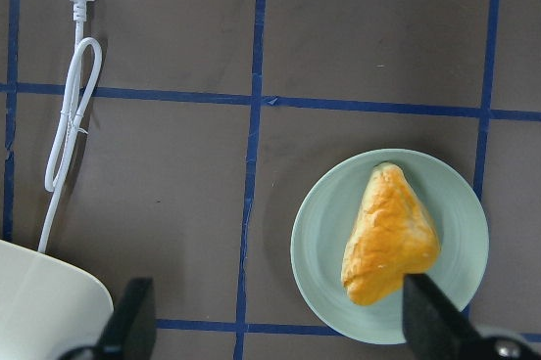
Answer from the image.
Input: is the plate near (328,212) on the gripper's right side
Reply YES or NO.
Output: YES
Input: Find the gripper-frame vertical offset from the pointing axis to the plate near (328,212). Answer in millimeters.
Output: 58 millimeters down
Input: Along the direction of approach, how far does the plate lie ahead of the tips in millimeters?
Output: around 296 millimeters
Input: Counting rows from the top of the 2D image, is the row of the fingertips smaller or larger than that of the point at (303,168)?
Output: larger
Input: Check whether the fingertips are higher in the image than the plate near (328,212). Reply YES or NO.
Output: NO
